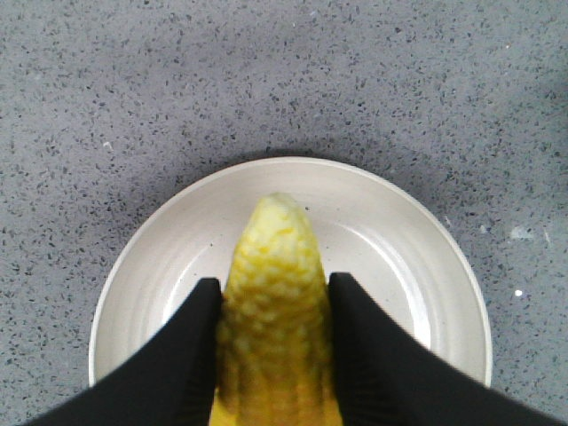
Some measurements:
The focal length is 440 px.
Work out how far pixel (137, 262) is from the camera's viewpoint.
Pixel (137, 262) sits about 220 mm away.

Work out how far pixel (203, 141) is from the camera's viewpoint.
Pixel (203, 141) sits about 245 mm away.

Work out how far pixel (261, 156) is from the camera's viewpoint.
Pixel (261, 156) sits about 246 mm away.

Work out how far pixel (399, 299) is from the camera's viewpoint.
Pixel (399, 299) sits about 242 mm away.

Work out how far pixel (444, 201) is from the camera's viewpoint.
Pixel (444, 201) sits about 253 mm away.

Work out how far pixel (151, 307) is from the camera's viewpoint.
Pixel (151, 307) sits about 229 mm away.

